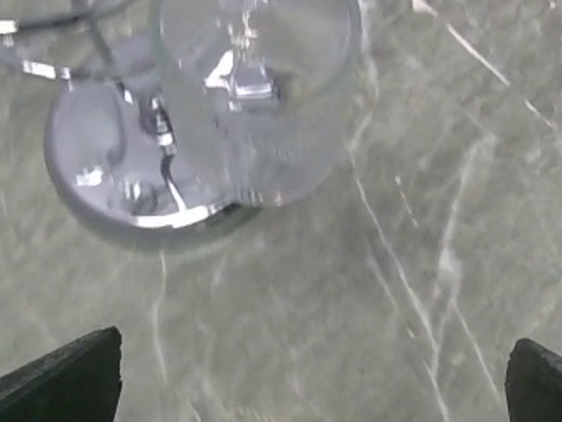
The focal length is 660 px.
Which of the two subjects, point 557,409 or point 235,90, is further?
point 235,90

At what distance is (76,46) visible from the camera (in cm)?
46.0

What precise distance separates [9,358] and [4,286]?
0.142ft

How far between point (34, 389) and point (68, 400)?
1.3 cm

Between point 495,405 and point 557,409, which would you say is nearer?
point 557,409

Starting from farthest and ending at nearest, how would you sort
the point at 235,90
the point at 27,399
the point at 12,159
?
the point at 12,159 > the point at 235,90 > the point at 27,399

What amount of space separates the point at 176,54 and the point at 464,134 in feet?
0.810

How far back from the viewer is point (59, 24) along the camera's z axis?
22.3cm

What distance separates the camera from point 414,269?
1.230 ft

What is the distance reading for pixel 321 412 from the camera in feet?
1.129

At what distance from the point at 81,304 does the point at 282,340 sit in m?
0.116

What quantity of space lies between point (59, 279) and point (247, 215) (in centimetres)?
11.3

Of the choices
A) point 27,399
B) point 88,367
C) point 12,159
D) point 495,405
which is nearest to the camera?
point 27,399

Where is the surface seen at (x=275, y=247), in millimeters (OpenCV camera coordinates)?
(-2, 22, 387)

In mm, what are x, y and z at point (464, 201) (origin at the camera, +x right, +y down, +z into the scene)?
(110, -6, 391)

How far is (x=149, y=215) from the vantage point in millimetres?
380

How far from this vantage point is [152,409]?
1.155 ft

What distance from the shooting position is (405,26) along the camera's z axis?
1.474 feet

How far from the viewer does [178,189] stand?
38.5cm

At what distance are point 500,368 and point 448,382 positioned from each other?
0.030 metres

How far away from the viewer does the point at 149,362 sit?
1.193 ft

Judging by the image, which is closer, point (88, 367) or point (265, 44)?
point (88, 367)

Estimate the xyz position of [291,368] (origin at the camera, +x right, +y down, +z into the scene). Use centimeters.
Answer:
(0.6, 8.6, 35.6)
